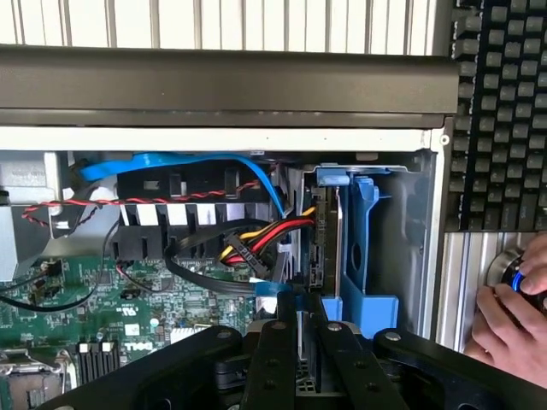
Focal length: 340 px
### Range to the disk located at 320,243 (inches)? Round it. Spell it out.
Eight inches

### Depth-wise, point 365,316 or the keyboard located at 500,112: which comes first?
Point 365,316

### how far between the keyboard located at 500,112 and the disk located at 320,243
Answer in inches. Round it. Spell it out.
Ten inches

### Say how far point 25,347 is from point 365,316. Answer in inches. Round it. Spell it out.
Thirteen inches

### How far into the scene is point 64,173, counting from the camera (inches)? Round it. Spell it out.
Seven inches

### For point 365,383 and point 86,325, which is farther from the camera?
Point 86,325

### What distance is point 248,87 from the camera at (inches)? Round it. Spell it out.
Six inches

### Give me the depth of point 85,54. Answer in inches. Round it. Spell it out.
Six inches

